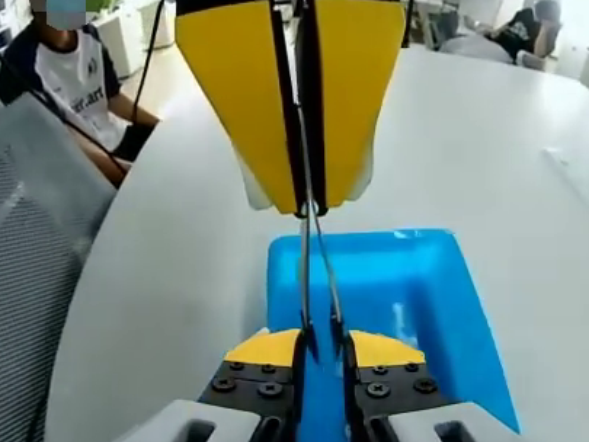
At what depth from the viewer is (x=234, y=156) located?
1.123 feet

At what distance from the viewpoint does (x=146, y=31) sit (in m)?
2.95

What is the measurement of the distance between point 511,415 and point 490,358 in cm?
3.6

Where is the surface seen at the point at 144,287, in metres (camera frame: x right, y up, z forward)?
(-0.124, -0.056, 0.229)

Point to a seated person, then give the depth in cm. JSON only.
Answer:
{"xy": [77, 73], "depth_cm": 58.6}

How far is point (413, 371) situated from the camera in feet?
0.24

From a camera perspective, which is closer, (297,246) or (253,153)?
(253,153)

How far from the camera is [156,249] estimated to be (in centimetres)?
25.5

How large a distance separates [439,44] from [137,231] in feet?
7.75

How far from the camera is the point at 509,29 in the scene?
143.2cm

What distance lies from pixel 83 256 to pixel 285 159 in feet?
1.00

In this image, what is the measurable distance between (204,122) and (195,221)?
0.19 meters

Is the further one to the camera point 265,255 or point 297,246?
point 265,255

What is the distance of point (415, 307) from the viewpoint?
204mm

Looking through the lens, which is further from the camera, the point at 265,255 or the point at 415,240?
the point at 265,255

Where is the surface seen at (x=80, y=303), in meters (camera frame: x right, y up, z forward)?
(-0.187, -0.075, 0.214)

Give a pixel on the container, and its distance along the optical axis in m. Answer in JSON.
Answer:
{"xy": [439, 290], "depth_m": 0.192}

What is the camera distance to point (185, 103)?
1.471 feet

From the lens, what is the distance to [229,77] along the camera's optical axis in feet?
0.18
